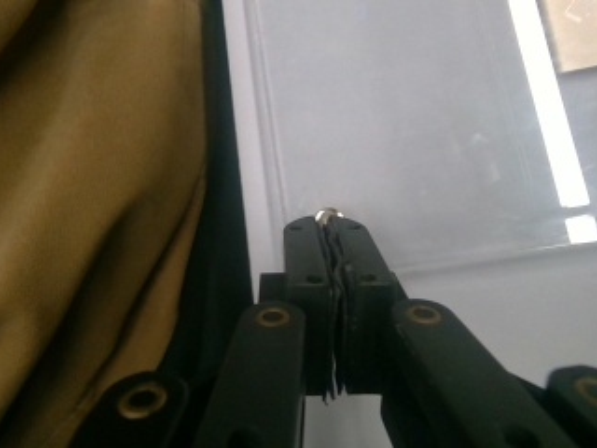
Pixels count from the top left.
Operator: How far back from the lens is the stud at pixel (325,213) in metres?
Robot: Somewhere near 0.114 m.
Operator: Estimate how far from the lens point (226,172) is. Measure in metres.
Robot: It's about 0.126 m away.
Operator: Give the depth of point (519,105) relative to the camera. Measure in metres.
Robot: Close to 0.124 m.
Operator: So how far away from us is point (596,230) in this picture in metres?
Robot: Around 0.116 m.
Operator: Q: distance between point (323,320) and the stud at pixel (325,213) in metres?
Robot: Approximately 0.042 m.
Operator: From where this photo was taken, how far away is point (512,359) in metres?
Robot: Roughly 0.094 m from the viewpoint.
